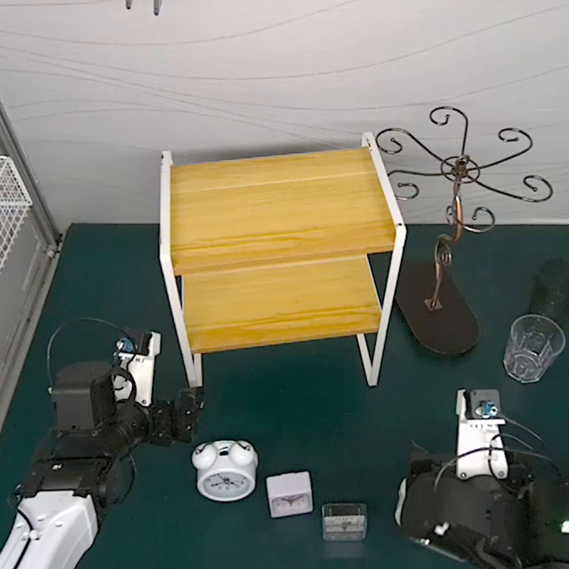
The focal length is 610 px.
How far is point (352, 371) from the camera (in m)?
1.03
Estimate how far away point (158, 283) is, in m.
0.74
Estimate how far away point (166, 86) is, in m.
1.03
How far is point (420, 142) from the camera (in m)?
0.90
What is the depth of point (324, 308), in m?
0.91
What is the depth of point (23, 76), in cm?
99.7
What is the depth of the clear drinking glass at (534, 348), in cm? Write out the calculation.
Edge pixels: (528, 382), (541, 314)
True span: about 11.3 cm
Apparent span = sqrt((541 - 528)^2 + (382 - 314)^2) = 69 px
Distance from the camera = focal length * true span / apparent span = 610 * 11.3 / 69 = 99.9 cm
